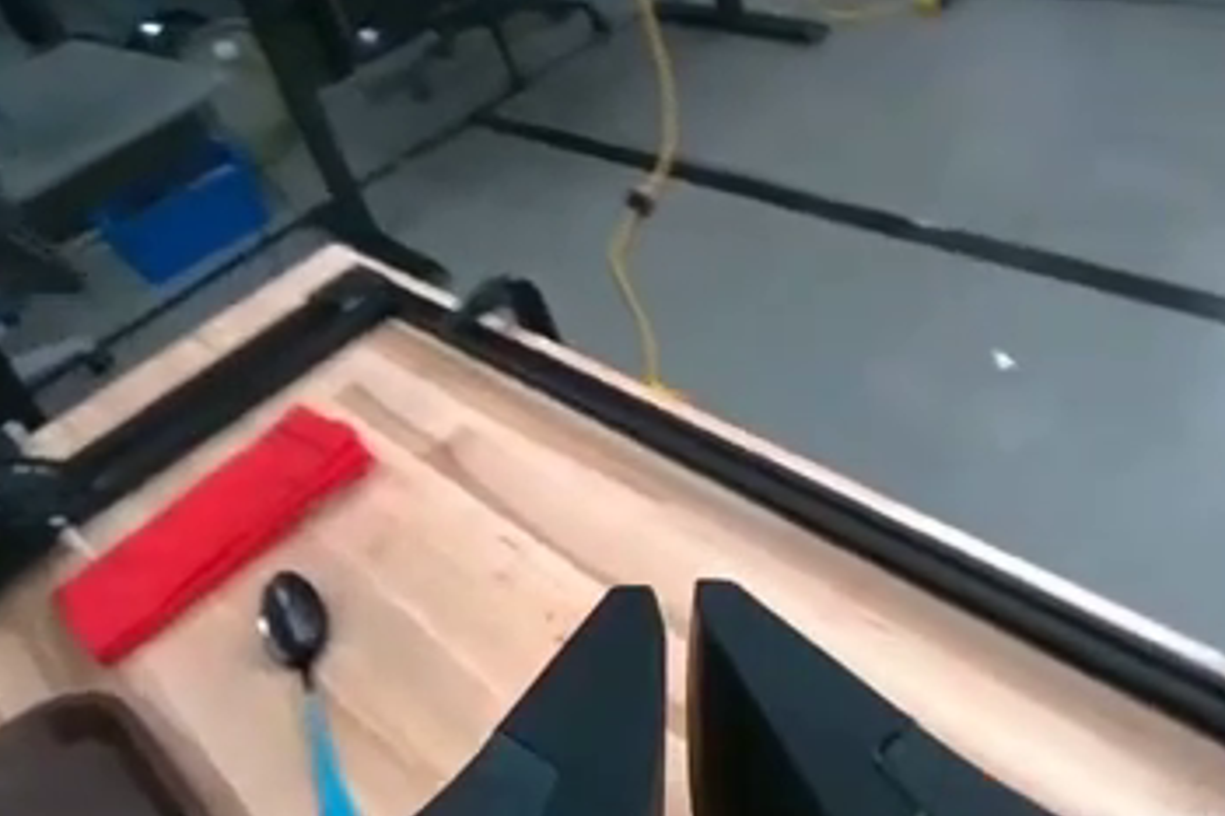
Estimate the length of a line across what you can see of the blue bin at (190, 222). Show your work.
True size ≈ 45.1 cm
Edges: (123, 258), (256, 174)
Size in the image = √((256 − 123)² + (258 − 174)²) = 157 px
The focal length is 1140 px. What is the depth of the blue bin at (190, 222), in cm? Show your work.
Depth = focal length × true size / size in the image = 1140 × 45.1 / 157 = 327.5 cm
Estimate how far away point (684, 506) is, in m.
0.669
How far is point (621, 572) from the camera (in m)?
0.641
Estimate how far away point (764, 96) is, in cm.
311.5
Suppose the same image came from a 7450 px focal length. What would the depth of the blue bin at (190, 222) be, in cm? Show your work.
Depth = focal length × true size / size in the image = 7450 × 45.1 / 157 = 2140.1 cm
